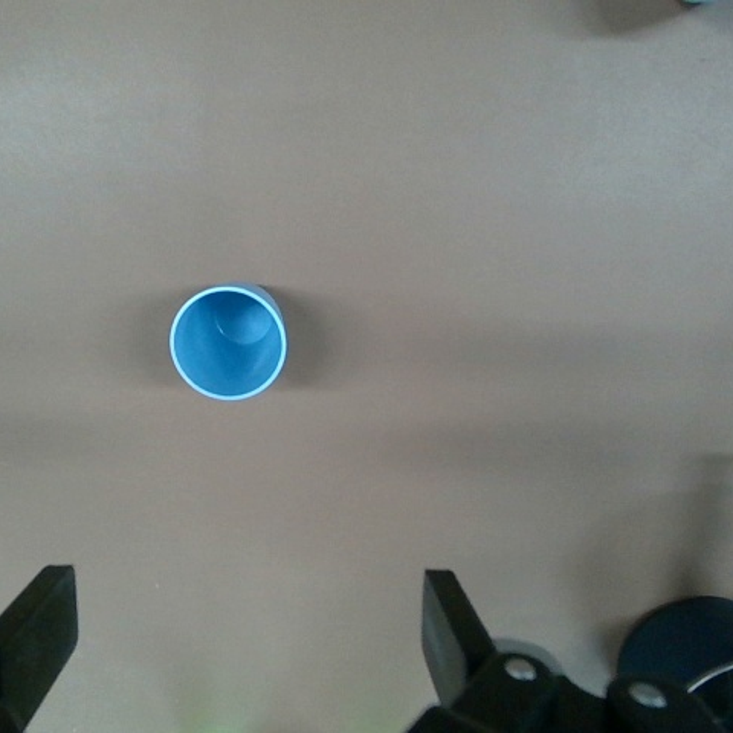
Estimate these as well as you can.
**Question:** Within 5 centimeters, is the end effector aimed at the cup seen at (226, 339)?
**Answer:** nope

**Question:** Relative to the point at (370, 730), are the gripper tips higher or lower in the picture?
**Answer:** higher

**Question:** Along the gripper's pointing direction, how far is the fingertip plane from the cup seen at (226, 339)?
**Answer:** 33.9 centimeters

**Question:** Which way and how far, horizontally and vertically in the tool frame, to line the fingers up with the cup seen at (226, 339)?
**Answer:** left 4.2 centimeters, up 4.5 centimeters

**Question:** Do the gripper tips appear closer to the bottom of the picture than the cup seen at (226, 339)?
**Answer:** yep

